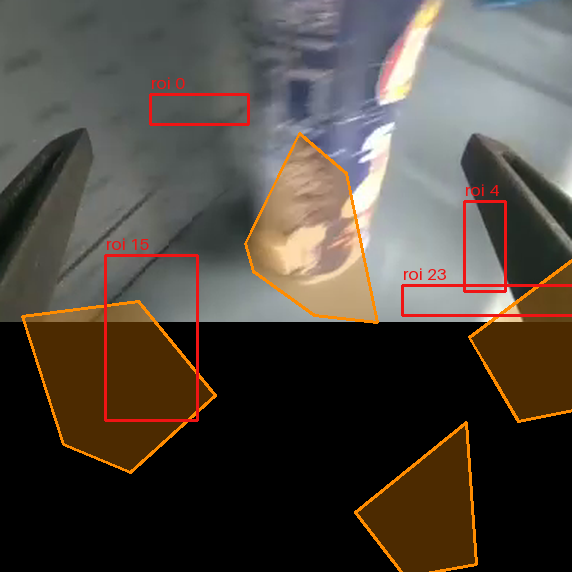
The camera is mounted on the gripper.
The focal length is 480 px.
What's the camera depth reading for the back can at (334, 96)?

15.7 cm

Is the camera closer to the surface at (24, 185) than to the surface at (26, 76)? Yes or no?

yes

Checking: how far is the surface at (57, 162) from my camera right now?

10.6 cm

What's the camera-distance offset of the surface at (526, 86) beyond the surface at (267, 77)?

21.8 cm

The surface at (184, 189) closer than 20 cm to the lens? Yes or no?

no

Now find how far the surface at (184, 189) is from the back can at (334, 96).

14.5 cm

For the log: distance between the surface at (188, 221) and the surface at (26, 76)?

15.3 cm

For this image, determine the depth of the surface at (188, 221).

29.4 cm

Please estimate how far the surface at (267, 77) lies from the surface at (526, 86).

28.7 cm

